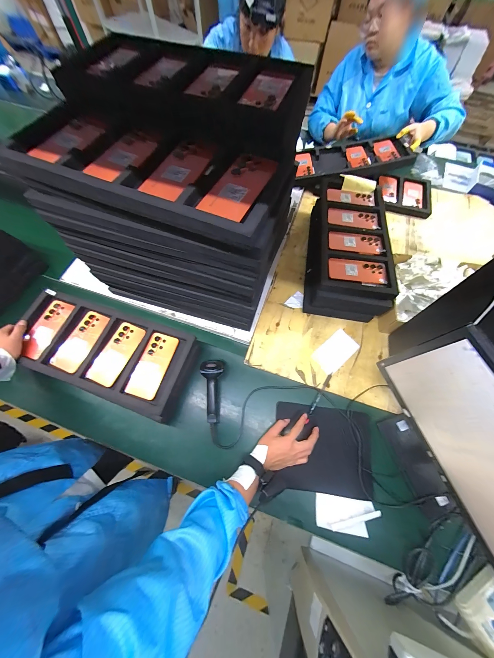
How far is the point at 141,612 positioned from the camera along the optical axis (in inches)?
9.30

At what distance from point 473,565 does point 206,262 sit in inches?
34.54

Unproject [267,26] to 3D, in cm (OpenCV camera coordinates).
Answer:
(7.6, -110.4, 79.5)

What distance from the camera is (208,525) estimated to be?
0.37 meters

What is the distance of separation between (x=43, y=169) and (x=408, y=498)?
1.01 meters

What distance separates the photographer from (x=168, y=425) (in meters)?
0.60

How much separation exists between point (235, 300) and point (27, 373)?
65.0 centimetres

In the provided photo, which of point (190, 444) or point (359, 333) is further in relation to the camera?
point (359, 333)

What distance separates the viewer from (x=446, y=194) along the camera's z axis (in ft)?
3.18

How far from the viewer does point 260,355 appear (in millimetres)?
668

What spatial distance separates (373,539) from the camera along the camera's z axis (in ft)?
1.65

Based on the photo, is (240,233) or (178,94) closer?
(240,233)

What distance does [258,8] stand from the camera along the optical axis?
2.470 feet

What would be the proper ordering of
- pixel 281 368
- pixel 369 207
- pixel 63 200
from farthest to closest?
pixel 369 207 > pixel 281 368 > pixel 63 200

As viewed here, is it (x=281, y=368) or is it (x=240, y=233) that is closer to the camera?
(x=240, y=233)

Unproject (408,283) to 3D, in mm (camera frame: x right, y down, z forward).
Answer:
(507, -143, 683)

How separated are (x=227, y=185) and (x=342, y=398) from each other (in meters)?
0.59

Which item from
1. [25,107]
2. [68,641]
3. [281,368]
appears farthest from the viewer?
[25,107]

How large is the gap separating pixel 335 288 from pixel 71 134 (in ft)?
2.23

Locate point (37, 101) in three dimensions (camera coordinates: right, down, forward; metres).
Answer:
(-1.341, -1.454, 1.395)

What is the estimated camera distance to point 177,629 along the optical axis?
25.6 centimetres

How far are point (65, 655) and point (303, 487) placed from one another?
0.47 m

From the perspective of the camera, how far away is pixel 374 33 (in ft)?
2.85
